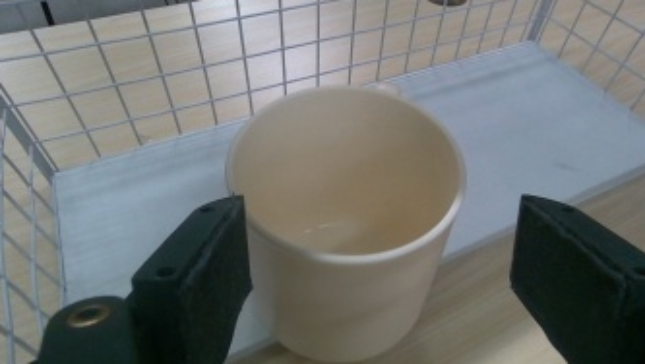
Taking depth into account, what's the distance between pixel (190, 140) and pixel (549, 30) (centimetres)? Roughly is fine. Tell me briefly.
Looks like 37 cm.
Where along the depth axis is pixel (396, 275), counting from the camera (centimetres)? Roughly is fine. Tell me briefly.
About 13 cm.
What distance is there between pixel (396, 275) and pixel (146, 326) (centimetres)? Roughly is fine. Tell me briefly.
Estimated: 8 cm.
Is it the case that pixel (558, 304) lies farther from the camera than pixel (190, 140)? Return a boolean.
False
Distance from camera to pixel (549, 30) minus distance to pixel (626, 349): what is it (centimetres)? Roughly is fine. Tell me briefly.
Around 36 cm, I think.
